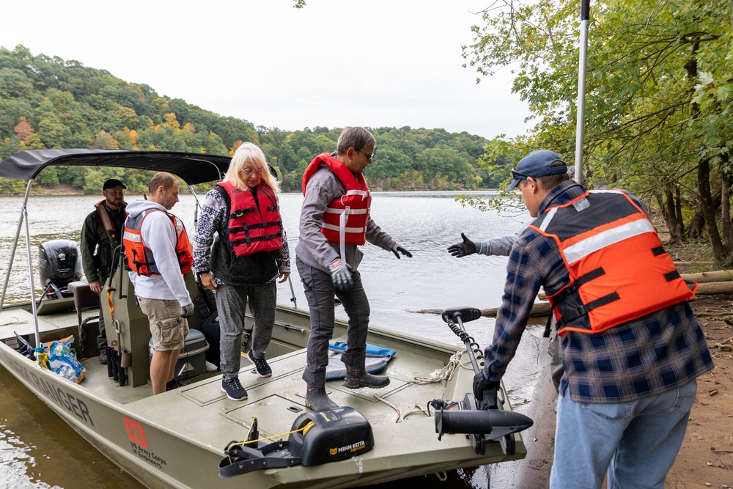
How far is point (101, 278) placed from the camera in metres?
4.60

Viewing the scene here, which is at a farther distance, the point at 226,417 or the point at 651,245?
the point at 226,417

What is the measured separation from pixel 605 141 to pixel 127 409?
6.20 metres

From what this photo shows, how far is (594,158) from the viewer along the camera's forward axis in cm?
709

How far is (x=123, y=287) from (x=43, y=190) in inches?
1147

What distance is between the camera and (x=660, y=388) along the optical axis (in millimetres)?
1514

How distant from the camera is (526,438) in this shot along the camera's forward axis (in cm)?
381

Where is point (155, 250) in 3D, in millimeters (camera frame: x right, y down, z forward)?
(-1308, 36, 3072)

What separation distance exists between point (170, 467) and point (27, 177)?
2431 millimetres

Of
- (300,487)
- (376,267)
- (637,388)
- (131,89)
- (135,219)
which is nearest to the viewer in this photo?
(637,388)

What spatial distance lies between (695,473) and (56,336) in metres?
5.13

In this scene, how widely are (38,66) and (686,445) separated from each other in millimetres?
39168

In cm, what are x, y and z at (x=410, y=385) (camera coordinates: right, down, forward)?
(29, 92, 324)

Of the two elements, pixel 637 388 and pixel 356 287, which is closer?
pixel 637 388

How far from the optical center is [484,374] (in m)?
1.87

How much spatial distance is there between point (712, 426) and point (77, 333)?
5.34 m

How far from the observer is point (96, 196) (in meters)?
28.2

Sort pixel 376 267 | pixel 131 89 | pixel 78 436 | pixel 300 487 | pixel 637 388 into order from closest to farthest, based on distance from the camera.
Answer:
pixel 637 388 → pixel 300 487 → pixel 78 436 → pixel 376 267 → pixel 131 89

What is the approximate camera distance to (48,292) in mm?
5418

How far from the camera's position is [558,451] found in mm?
1674

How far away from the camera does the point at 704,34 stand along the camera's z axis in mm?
5598

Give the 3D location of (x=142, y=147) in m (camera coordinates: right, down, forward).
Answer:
(-10.33, -4.46, 22.84)

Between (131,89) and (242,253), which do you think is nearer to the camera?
(242,253)
